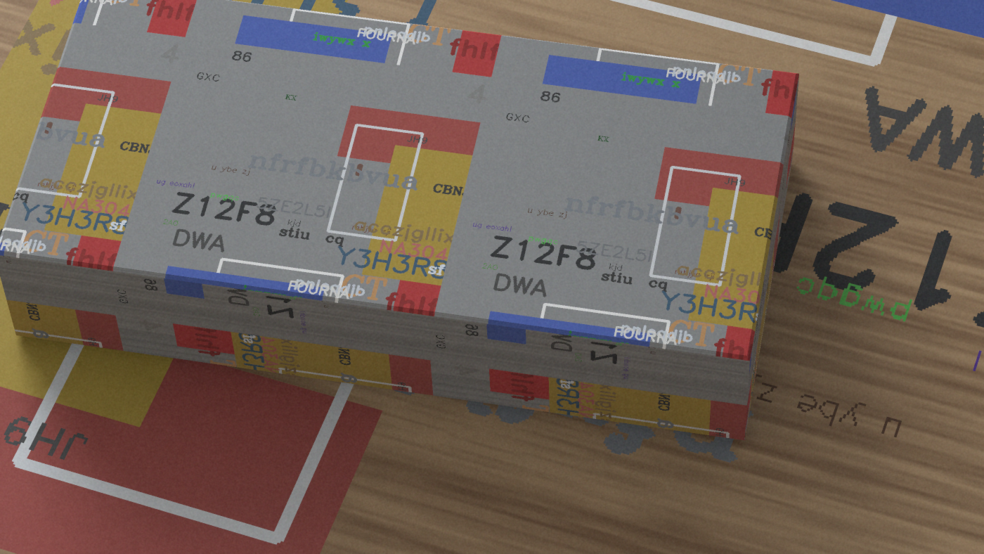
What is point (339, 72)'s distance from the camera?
0.78 meters

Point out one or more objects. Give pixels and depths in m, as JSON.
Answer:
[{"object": "box", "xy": [407, 209], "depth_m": 0.750}]

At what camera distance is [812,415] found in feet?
2.48

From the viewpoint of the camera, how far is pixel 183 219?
0.75m

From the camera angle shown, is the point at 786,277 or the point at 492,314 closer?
the point at 492,314

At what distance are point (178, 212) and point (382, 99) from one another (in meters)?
0.06

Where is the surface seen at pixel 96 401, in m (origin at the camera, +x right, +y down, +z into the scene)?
(-0.095, 0.030, 0.765)

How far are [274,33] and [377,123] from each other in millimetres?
38

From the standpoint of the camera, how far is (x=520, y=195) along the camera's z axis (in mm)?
752

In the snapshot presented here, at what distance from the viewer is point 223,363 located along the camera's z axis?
0.77 meters

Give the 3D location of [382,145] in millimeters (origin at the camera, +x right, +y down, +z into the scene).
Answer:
(-26, -31, 761)

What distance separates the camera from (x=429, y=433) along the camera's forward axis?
75.7 cm

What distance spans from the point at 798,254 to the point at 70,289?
6.97 inches

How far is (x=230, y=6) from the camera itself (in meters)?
0.79

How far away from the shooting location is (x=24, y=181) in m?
0.76
